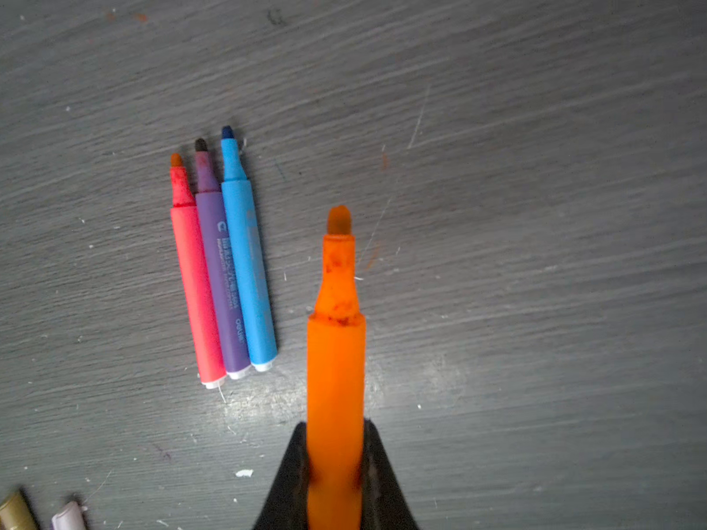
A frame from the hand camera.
- Give the depth of the uncapped orange pen at (x=335, y=321) relative to the camera. (in meters) Just the number.
= 0.062
- Give the depth of pixel (x=492, y=56) relative to the camera. (in meters) Just the number.
= 0.143
- Give the depth of pixel (x=6, y=226) relative to the camera. (in meters) Just the number.
= 0.169
- Give the depth of pixel (x=321, y=299) relative to the camera. (in meters) Just the number.
= 0.064
- Give the depth of pixel (x=114, y=229) relative to the camera. (in meters) Just the number.
= 0.166
